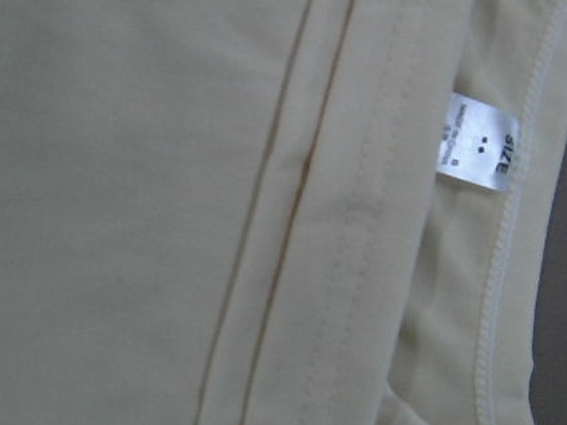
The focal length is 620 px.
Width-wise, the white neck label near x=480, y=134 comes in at 21 millimetres.
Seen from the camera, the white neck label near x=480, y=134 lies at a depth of 165 millimetres.
